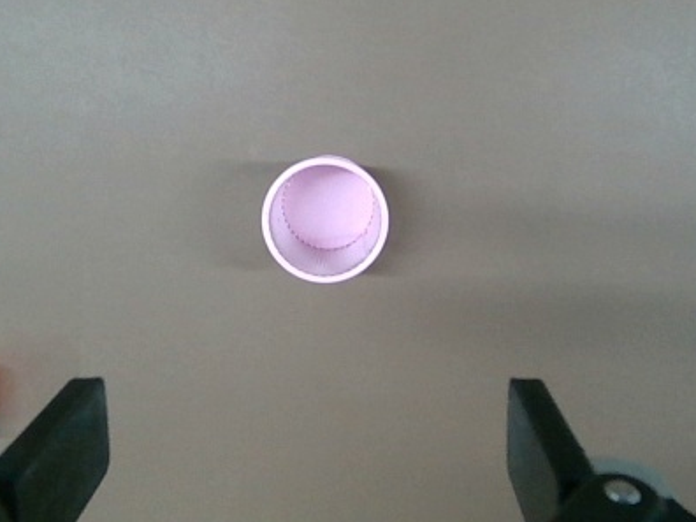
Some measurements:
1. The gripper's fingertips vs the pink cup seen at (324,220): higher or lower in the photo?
lower
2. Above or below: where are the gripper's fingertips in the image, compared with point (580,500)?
above
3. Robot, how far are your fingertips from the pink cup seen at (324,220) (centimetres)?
41.5 centimetres
